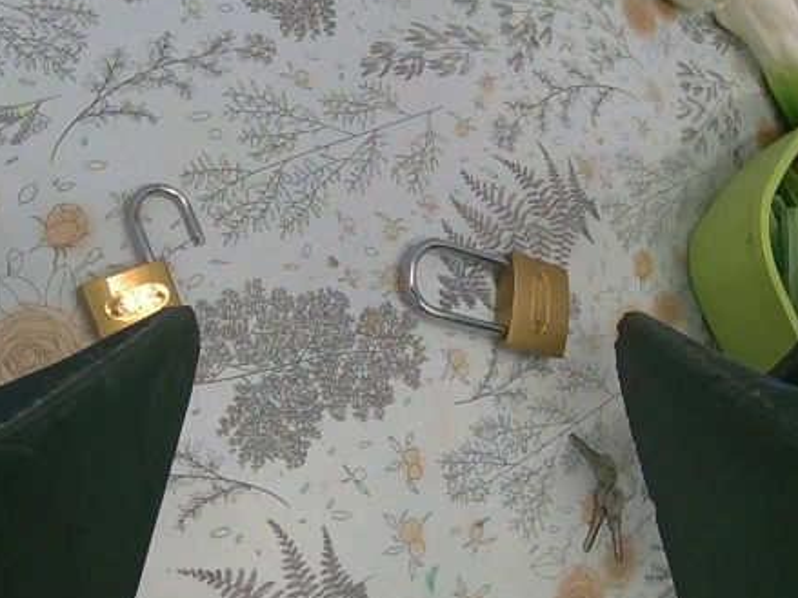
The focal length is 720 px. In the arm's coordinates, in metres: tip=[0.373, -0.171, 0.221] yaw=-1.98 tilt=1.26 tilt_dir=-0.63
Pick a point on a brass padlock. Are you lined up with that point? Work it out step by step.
Brass padlock: pixel (140, 291)
Where the gripper would land, going straight down: (146, 398)
Error right in the image ≈ -0.011 m
Error up in the image ≈ 0.043 m
Image right, in the arm's axes = (cos(yaw), sin(yaw)) = (cos(-1.98), sin(-1.98)) = (-0.398, -0.917)
Image up, in the arm's axes = (-sin(yaw), cos(yaw)) = (0.917, -0.398)
Move = error right * image right + error up * image up = -0.011 * (-0.398, -0.917) + 0.043 * (0.917, -0.398) = (0.044, -0.007) m
Goal = tip + move = (0.373, -0.171) + (0.044, -0.007) = (0.417, -0.178) m
Length of the move = sqrt(0.044^2 + (-0.007)^2) = 0.045 m
Lined up (within 0.02 m)? 0.045 >= 0.02, so no
